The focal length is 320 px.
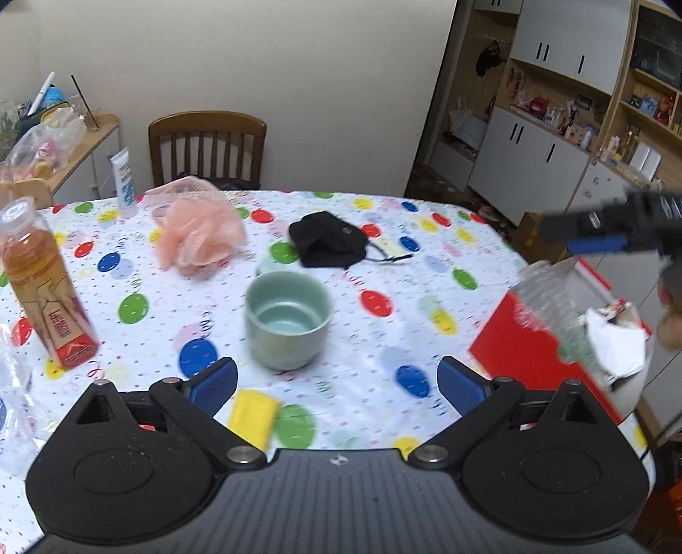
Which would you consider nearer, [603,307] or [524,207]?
[603,307]

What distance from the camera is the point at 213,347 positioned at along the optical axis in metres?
0.318

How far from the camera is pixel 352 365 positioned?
0.334 m

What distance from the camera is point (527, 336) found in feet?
0.971

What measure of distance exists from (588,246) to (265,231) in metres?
0.439

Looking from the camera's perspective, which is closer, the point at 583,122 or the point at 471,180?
the point at 583,122

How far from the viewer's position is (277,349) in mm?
274

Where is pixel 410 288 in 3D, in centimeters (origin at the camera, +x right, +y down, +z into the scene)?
(10.3, 0.8, 45.0)

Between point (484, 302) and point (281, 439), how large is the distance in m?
0.358

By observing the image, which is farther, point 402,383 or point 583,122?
point 583,122

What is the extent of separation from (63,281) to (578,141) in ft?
8.092

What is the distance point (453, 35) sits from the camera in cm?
214.6

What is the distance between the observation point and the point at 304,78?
98.2cm

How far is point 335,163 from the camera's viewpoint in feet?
4.154

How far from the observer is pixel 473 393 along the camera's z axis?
0.313 feet

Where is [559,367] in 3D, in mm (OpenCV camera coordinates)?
(228, 86, 263)

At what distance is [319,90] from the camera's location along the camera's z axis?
103.0 cm

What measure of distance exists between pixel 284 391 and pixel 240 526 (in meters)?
0.270

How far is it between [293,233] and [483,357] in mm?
304

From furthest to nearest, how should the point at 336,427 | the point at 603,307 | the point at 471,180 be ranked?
the point at 471,180 → the point at 603,307 → the point at 336,427

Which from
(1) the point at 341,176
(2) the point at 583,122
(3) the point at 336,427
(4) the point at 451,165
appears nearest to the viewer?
(3) the point at 336,427

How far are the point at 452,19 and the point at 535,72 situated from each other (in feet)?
4.723

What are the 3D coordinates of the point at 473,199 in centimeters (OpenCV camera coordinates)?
(118.6, -74.0, 256.8)
